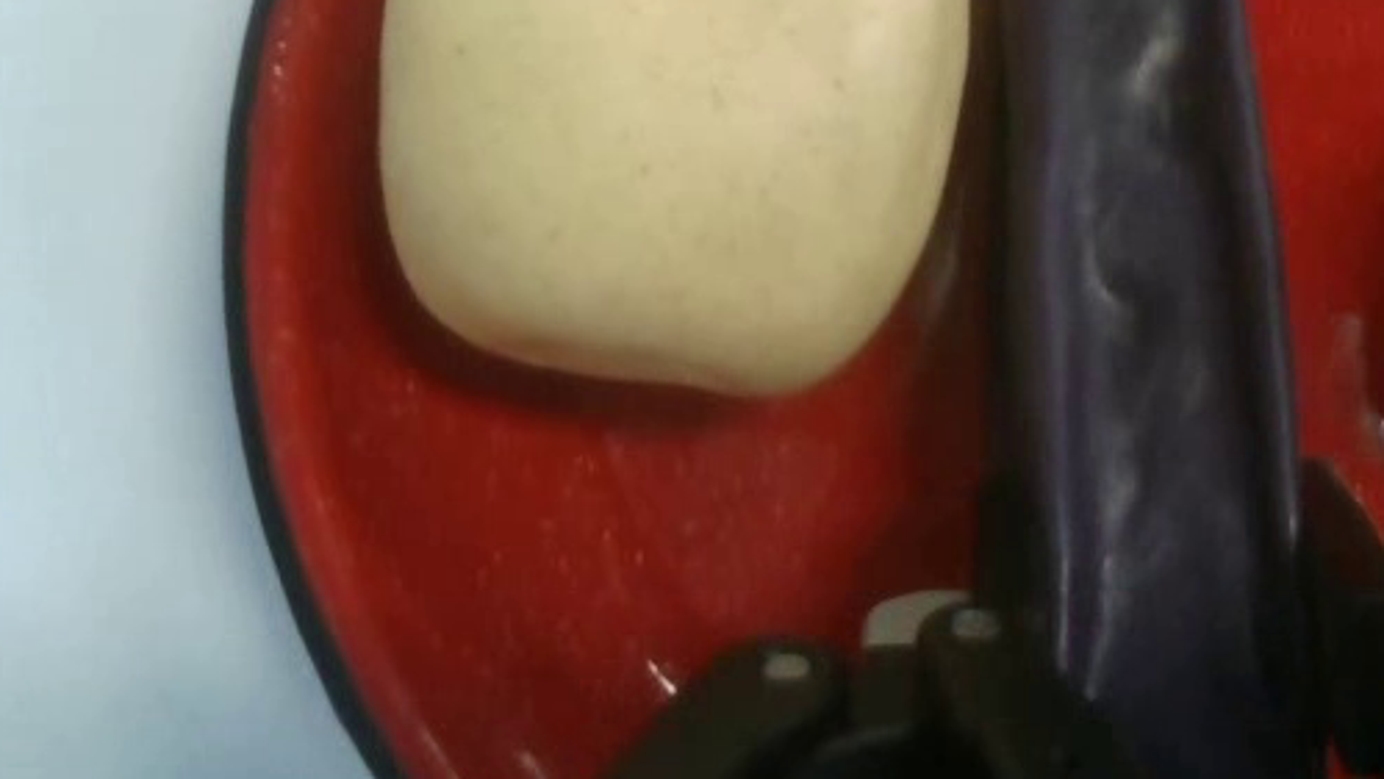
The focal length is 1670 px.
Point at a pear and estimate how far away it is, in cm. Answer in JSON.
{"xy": [678, 31], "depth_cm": 17.3}
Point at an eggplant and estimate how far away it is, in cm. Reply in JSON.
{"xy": [1138, 223], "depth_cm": 17.3}
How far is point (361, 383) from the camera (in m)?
0.208
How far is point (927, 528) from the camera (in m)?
0.220
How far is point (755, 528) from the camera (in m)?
0.220
